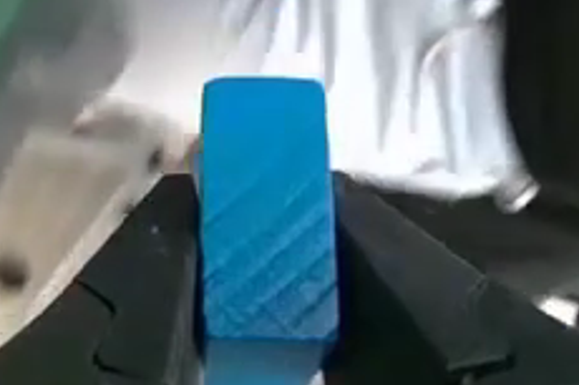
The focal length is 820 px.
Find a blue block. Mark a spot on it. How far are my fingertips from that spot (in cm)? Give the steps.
Where the fingertips would meet: pixel (246, 213), depth: about 11.0 cm
Blue block: pixel (268, 227), depth: about 8.3 cm
Forward = object depth - fingertip depth = 8.3 - 11.0 = -2.7 cm
Right of the fingertips: about 0.0 cm
Down from the fingertips: about -0.3 cm
Straight-line distance = sqrt(forward^2 + right^2 + down^2) = sqrt((-2.7)^2 + 0.0^2 + (-0.3)^2) = 2.7 cm
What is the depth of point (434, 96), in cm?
50.0
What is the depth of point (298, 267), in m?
0.081
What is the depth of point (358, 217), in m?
0.086
